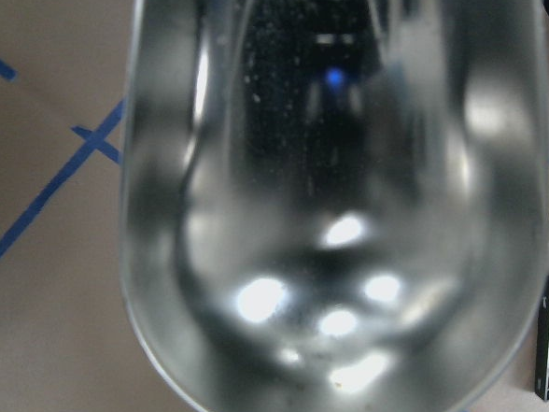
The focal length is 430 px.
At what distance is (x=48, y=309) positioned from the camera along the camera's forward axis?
1.273ft

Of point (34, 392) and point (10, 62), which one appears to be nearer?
point (10, 62)

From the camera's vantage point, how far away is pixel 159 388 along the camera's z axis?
0.446 metres

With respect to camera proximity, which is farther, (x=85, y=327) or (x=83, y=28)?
(x=85, y=327)

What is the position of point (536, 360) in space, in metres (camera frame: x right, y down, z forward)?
(0.387, 0.228, 0.624)

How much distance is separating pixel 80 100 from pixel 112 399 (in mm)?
291

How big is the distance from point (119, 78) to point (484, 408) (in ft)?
2.118

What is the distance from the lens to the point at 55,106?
343 mm

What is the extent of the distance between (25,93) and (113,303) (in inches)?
7.64

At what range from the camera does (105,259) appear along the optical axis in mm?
390

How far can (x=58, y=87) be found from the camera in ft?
1.115

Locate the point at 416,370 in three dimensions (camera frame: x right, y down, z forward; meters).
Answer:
(0.063, 0.073, 0.188)

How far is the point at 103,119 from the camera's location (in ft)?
1.169

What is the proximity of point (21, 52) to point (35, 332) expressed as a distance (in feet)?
0.780

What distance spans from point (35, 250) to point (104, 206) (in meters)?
0.067

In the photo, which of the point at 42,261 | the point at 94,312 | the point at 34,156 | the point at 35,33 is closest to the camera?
the point at 35,33

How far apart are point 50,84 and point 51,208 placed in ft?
0.330

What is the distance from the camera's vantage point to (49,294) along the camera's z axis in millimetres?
384

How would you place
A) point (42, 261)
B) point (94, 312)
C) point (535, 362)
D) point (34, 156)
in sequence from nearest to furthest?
point (34, 156) < point (42, 261) < point (94, 312) < point (535, 362)

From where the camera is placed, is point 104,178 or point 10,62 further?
point 104,178

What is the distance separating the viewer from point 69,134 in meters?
0.352

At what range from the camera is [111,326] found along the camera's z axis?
411 mm

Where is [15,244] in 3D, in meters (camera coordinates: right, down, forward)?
(-0.216, 0.032, 0.364)
